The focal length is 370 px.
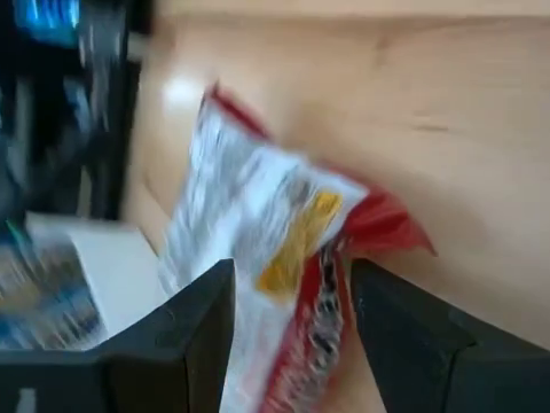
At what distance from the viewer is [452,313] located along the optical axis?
7.2 centimetres

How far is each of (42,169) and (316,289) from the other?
0.31 m

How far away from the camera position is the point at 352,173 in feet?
0.40

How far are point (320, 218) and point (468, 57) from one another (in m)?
0.06

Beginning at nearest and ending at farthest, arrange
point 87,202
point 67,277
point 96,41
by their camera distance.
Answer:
point 67,277 < point 96,41 < point 87,202

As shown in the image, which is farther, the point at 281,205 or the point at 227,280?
the point at 281,205

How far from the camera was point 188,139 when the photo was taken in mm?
227

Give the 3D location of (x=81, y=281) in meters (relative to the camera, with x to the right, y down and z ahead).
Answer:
(-0.144, 0.056, 0.271)

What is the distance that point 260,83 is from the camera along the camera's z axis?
0.531 ft

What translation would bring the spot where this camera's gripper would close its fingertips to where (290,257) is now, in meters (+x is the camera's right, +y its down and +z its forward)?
(-0.002, -0.004, 0.005)

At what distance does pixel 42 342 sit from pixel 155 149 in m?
0.15

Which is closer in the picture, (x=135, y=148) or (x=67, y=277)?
(x=67, y=277)

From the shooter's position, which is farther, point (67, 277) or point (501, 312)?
point (67, 277)

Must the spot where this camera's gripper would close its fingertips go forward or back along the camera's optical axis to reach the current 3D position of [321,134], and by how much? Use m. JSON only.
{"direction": "forward", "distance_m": 0.024}

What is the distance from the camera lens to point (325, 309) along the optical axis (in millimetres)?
114

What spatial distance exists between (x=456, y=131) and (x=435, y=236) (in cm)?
2.8

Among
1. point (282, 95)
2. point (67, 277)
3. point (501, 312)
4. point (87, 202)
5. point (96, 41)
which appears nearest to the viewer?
point (501, 312)

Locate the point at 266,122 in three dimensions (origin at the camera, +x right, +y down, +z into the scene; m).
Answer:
(-0.004, -0.036, 0.161)

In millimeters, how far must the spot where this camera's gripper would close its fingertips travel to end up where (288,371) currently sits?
36

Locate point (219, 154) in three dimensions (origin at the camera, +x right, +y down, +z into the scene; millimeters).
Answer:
(-22, -21, 148)

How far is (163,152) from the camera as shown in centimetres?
26.2

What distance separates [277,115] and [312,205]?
0.196ft

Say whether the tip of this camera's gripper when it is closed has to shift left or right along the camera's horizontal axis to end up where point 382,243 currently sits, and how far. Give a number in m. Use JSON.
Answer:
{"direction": "right", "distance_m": 0.023}

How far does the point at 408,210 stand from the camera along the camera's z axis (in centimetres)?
10.7

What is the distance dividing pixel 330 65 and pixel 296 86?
0.71 inches

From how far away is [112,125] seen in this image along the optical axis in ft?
1.07

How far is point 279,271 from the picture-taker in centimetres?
11.8
